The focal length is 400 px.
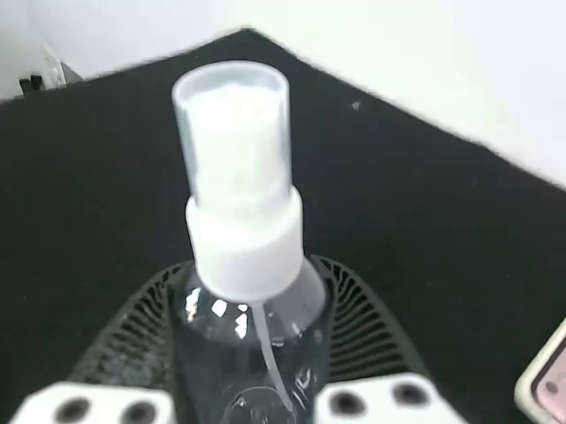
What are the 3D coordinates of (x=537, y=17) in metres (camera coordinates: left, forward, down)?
(-0.183, 0.282, -0.134)

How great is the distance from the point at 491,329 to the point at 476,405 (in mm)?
43

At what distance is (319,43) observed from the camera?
0.408 metres

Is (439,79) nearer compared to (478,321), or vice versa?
(478,321)

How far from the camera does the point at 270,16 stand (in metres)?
0.429

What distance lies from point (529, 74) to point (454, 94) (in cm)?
5.9

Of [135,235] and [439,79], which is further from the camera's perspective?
[439,79]

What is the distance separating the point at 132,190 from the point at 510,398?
0.251 meters

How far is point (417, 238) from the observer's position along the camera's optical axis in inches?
9.89

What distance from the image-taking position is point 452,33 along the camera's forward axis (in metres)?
0.326

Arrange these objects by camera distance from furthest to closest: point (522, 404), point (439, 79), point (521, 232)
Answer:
point (439, 79), point (521, 232), point (522, 404)

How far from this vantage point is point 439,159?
1.032ft

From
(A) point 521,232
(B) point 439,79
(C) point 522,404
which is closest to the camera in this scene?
(C) point 522,404

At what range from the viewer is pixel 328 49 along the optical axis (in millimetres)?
406

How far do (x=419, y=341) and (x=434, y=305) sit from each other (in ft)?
0.080

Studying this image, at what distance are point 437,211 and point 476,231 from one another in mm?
27

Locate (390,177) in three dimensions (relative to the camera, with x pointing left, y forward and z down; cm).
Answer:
(-8.3, 29.7, -2.1)

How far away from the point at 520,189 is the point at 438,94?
0.116 m

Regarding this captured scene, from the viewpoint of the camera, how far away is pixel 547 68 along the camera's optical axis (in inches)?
11.50

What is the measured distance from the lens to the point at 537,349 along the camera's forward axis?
0.195m

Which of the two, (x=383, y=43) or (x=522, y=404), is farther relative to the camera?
(x=383, y=43)

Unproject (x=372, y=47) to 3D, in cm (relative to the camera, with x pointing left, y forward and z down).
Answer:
(-8.8, 37.7, -15.0)

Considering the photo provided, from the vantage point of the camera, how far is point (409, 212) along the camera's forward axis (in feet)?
0.883
